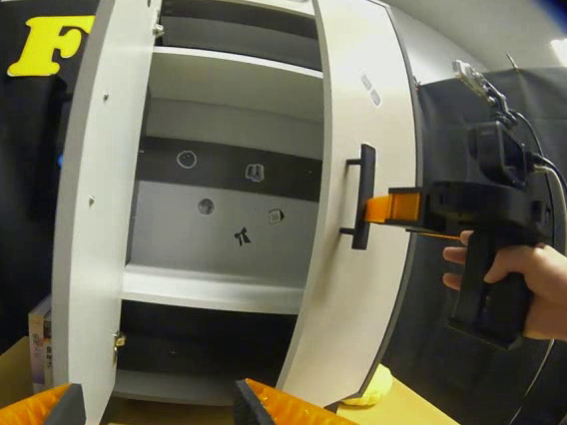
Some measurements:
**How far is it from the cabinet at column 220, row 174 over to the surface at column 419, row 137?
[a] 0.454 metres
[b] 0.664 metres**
a

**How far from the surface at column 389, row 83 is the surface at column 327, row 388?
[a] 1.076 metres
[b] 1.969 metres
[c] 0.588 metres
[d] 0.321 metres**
c

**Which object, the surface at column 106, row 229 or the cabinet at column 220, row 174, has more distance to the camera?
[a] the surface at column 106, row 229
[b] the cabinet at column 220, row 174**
b

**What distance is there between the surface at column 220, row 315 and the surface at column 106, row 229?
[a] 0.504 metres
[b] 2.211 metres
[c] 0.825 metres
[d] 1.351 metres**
a

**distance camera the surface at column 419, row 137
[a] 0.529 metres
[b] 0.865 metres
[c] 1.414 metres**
a

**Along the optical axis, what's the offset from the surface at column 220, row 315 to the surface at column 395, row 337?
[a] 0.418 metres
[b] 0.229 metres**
a

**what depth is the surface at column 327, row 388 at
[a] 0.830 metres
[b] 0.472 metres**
b

